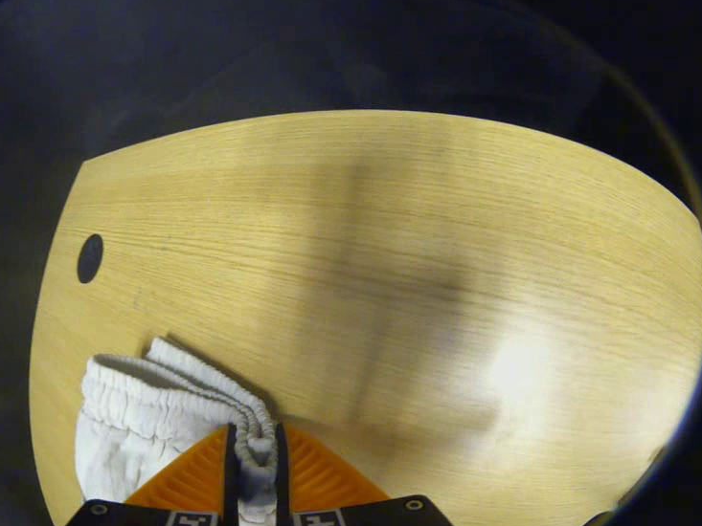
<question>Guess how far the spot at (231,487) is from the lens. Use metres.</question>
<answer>0.069 metres</answer>
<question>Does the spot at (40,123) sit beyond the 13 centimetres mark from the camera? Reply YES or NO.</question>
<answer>YES</answer>
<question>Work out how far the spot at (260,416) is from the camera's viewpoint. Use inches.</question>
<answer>5.1 inches</answer>
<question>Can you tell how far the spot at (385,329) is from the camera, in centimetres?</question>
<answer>15.2 centimetres</answer>
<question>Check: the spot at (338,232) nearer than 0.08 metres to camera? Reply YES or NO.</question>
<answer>NO</answer>
